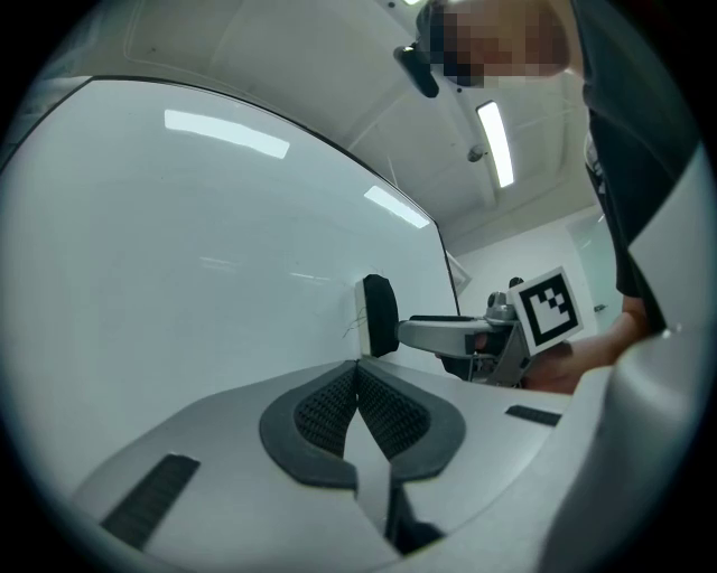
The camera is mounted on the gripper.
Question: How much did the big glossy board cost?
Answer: Can't tell from the photo.

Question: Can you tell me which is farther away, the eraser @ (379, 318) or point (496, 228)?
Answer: point (496, 228)

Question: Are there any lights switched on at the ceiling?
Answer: Yes, there are.

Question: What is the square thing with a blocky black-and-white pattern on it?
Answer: It's a printed visual marker, like the tags used for tracking.

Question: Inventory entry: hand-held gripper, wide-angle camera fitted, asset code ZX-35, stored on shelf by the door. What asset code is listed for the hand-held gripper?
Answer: ZX-35

